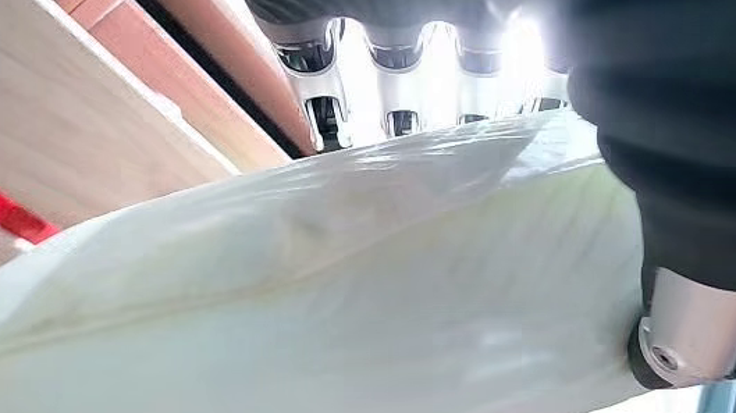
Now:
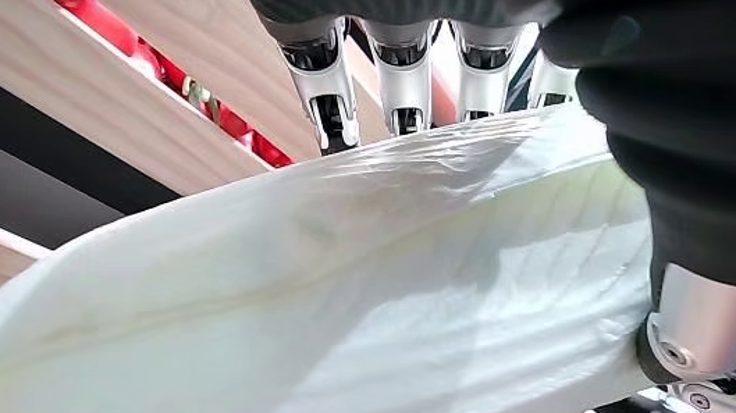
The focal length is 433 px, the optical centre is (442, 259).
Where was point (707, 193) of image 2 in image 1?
on the gripper
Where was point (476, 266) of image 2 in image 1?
moved
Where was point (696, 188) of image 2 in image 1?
on the gripper
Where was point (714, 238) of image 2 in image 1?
on the gripper
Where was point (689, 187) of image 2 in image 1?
on the gripper
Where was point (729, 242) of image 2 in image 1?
on the gripper
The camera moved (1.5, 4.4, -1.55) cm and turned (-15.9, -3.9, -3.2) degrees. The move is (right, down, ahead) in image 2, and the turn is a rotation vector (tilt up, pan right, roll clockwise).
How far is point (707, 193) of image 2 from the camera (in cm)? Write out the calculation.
In image 1: it moves with the camera, so can't triangulate
Depth by eye ~ 6.1 cm
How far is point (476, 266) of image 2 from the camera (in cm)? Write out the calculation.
In image 1: it moved, so can't triangulate
Depth by eye ~ 11.1 cm
